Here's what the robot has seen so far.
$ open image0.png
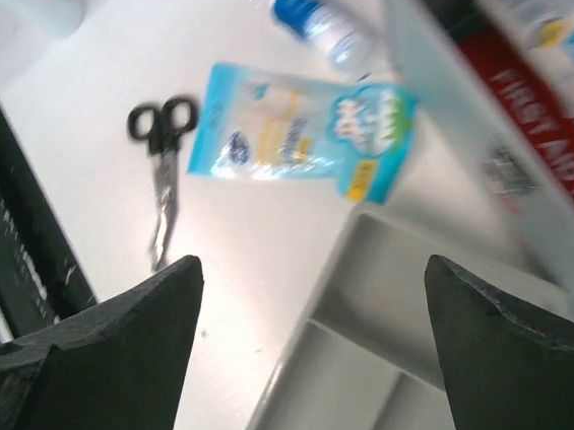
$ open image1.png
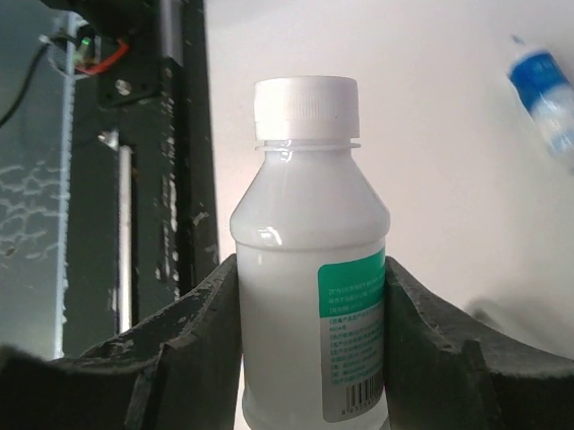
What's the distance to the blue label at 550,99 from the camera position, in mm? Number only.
289
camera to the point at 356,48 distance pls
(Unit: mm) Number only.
383
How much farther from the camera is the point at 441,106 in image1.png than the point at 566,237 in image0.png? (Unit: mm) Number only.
157
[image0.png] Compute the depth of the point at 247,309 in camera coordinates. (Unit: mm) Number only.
336
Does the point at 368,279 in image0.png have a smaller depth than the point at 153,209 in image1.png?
yes
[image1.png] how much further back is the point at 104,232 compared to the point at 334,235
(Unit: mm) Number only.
317
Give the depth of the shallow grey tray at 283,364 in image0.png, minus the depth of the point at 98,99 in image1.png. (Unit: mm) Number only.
-166
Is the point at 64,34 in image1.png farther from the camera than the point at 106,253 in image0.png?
yes
